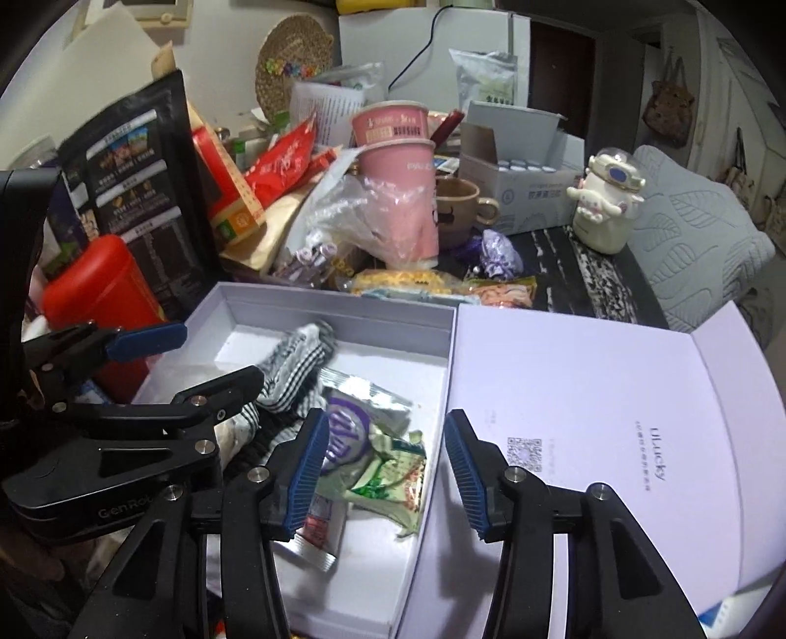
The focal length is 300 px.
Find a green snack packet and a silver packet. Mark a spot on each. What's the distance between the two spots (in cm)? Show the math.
Green snack packet: pixel (388, 489), depth ~ 16.0 cm
Silver packet: pixel (388, 409), depth ~ 19.0 cm
Difference in the image plane ~ 4.2 cm
Depth difference = 19.0 - 16.0 = 3.0 cm
Straight-line distance = sqrt(difference in the image plane**2 + depth difference**2) = sqrt(4.2**2 + 3.0**2) = 5.2 cm
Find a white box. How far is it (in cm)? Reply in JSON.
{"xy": [481, 138], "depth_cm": 31.4}
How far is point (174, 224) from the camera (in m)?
0.22
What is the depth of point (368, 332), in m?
0.26
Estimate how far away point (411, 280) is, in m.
0.24
